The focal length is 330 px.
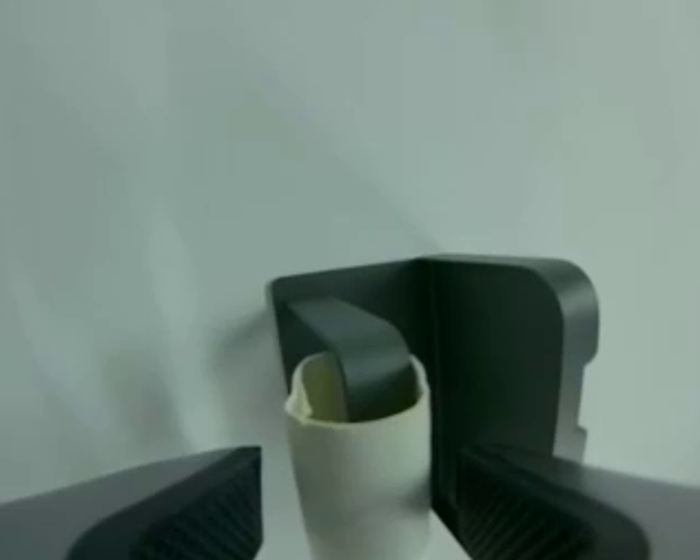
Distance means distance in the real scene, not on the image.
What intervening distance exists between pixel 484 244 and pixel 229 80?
14.5cm

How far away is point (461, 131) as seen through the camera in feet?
0.517

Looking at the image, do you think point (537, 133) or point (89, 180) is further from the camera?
point (537, 133)

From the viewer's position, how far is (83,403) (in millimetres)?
123

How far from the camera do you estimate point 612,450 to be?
20.6 cm

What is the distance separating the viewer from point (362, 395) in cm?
8.6

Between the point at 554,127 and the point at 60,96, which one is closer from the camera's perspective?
the point at 60,96

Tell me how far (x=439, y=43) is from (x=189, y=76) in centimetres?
12.4

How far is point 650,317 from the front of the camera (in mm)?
202

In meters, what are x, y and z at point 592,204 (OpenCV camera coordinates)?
(0.154, -0.048, 0.182)

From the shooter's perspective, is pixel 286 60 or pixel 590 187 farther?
pixel 590 187

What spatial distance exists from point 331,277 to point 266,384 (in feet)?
0.186

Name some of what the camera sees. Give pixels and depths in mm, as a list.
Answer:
- old cardboard tube (362, 494): 73 mm

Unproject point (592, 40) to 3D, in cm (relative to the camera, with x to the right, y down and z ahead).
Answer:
(17.1, -17.0, 17.5)

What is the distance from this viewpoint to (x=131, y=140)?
12.1 centimetres

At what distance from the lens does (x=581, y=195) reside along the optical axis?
0.589ft

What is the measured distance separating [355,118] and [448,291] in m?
0.089

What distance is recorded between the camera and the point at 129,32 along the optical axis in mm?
114
